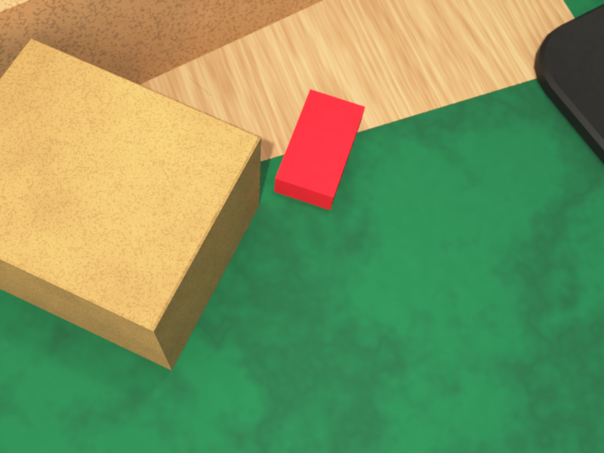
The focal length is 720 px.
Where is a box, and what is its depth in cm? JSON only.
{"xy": [117, 201], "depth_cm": 24.1}
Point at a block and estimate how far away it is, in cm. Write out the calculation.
Position in the image: (318, 149)
Edges: (300, 200), (336, 98)
Size in pixels = √((336 − 300)² + (200 − 98)²) = 108 px
Actual size ≈ 4.9 cm
Depth = focal length × actual size ÷ size in pixels = 720 × 4.9 ÷ 108 = 32.7 cm
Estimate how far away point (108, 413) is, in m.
0.27
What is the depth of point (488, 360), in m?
0.29
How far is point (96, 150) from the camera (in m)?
0.25
